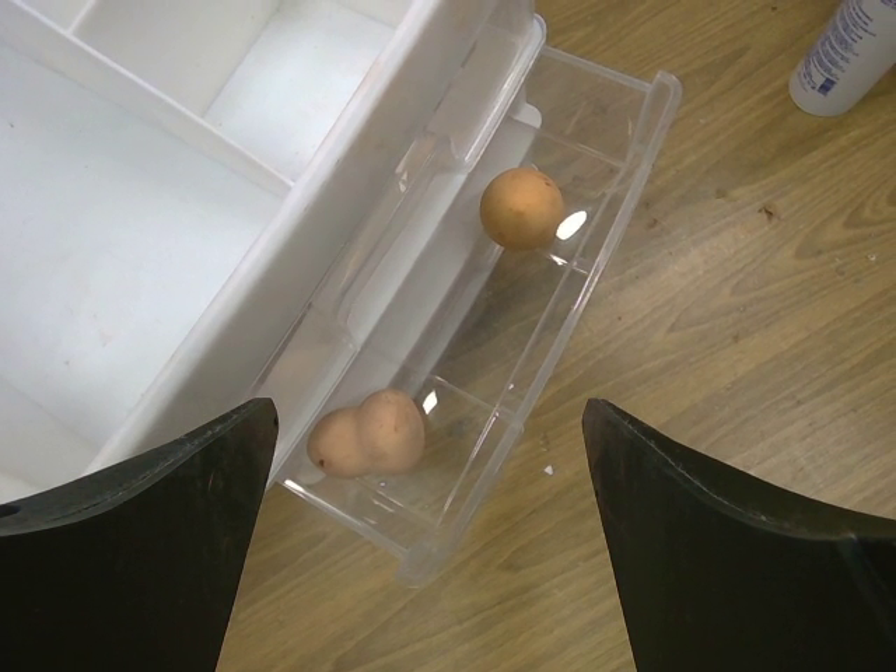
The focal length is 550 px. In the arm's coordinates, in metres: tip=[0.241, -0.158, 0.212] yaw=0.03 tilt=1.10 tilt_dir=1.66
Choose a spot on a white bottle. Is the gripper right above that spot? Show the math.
White bottle: pixel (854, 52)
Where the gripper would land: (482, 443)
Offset right in the picture ≈ 0.213 m
Offset up in the picture ≈ 0.206 m
Picture right, in the arm's axes = (cos(yaw), sin(yaw)) = (cos(0.03), sin(0.03)) = (1.000, 0.030)
Picture up, in the arm's axes = (-sin(yaw), cos(yaw)) = (-0.030, 1.000)
Move = offset right × picture right + offset up × picture up = 0.213 × (1.000, 0.030) + 0.206 × (-0.030, 1.000) = (0.207, 0.212) m
Target = tip + move = (0.241, -0.158) + (0.207, 0.212) = (0.448, 0.054) m
Distance to move = √(0.207² + 0.212²) = 0.296 m
Lined up (within 0.02 m)? 0.296 ≥ 0.02, so no
